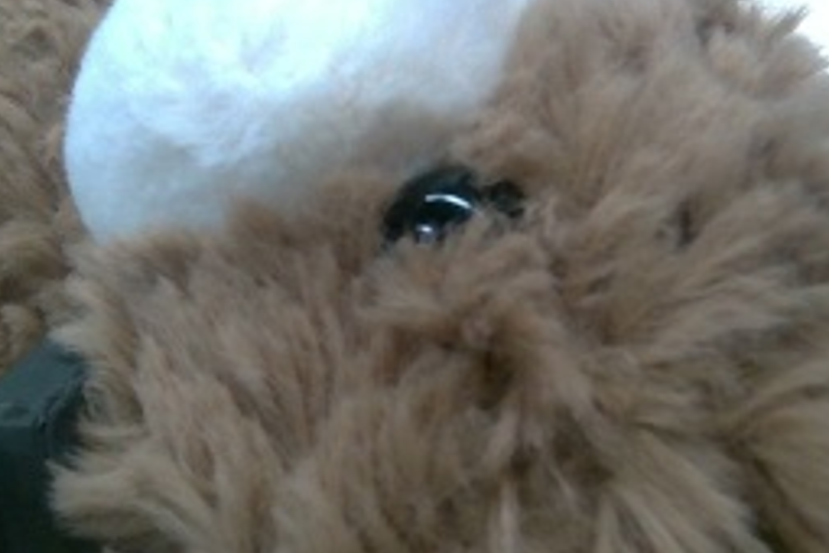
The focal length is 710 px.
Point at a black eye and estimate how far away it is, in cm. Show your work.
Location: (443, 196)
Opposite edges: (386, 221), (507, 182)
Apparent span = sqrt((507 - 386)**2 + (221 - 182)**2) = 127 px
Real span ~ 1.3 cm
Distance from the camera = focal length * real span / apparent span = 710 * 1.3 / 127 = 7.3 cm
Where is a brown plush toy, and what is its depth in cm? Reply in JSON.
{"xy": [547, 330], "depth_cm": 6.4}
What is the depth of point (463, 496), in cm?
6.1
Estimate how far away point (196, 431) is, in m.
0.067
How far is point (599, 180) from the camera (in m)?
0.070
